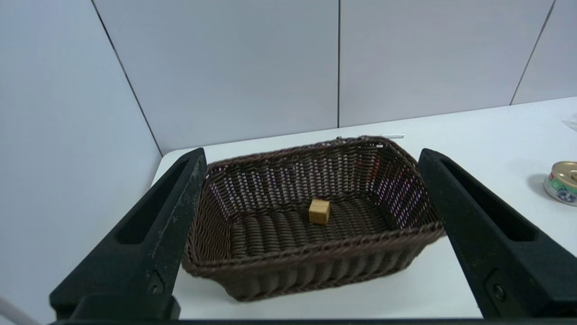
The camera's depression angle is 39°.
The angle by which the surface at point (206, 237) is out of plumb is 11°.
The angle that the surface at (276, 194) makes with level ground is 71°.
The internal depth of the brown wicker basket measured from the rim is 99 mm.
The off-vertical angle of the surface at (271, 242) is 87°.
